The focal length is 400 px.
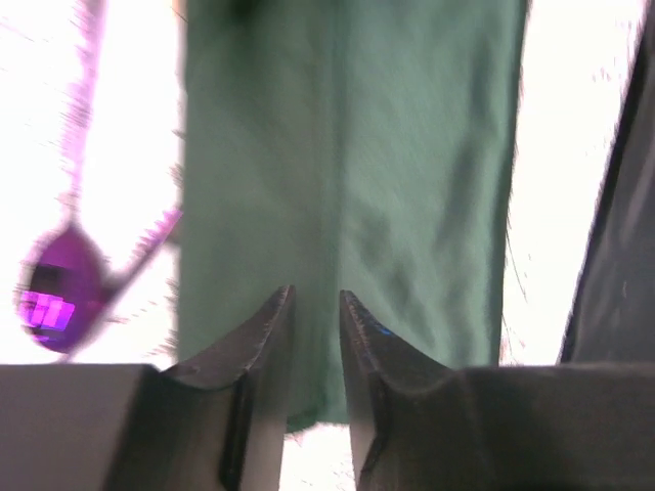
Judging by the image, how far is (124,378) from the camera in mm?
33

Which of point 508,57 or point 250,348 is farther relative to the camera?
point 508,57

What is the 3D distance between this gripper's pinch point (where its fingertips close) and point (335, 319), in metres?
0.053

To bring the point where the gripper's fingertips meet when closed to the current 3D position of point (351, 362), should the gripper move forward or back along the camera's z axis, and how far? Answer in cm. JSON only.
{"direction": "back", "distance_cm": 5.5}

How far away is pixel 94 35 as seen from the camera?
0.181 metres

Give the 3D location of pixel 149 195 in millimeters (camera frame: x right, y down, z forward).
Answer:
(-80, -25, 188)

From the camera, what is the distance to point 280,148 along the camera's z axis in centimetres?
19.1

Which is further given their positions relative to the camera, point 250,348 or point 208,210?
point 208,210

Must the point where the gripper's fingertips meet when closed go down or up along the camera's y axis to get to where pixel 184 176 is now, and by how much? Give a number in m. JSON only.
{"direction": "up", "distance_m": 0.052}

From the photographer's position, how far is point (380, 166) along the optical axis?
195 mm

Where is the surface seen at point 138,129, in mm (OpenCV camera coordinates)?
(-84, -56, 186)

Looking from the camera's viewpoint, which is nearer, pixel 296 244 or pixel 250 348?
pixel 250 348

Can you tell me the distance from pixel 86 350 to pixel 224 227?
0.089 meters

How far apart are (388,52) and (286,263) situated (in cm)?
11.3

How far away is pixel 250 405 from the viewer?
0.062 m

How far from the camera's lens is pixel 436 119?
0.196 m

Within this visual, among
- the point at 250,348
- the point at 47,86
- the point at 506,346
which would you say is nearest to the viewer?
the point at 250,348

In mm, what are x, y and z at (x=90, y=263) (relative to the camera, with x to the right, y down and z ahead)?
(-102, 6, 178)

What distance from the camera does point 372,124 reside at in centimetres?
19.3

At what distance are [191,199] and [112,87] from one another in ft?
0.206

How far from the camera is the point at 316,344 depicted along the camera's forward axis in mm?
198

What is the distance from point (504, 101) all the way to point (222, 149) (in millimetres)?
140

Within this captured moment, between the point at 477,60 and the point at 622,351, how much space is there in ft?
0.565

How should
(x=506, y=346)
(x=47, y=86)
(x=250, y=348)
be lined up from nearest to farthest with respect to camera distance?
(x=250, y=348), (x=47, y=86), (x=506, y=346)

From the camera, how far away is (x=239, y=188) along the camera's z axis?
0.191m

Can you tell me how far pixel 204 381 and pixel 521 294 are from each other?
7.33 inches

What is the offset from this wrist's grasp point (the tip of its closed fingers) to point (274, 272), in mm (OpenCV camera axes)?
(-20, -7, 46)
